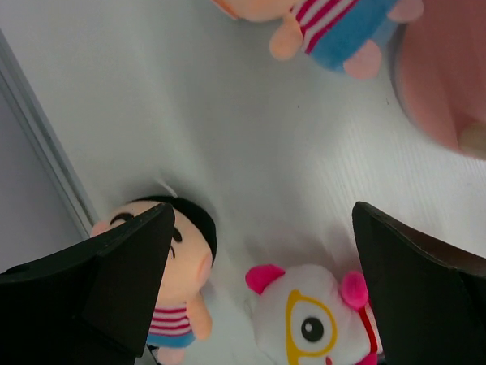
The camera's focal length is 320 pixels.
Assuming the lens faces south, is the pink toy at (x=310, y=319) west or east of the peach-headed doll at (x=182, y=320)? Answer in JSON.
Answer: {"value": "west"}
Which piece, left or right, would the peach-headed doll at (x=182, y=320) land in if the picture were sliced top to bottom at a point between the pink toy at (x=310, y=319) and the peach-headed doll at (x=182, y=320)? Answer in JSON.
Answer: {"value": "left"}
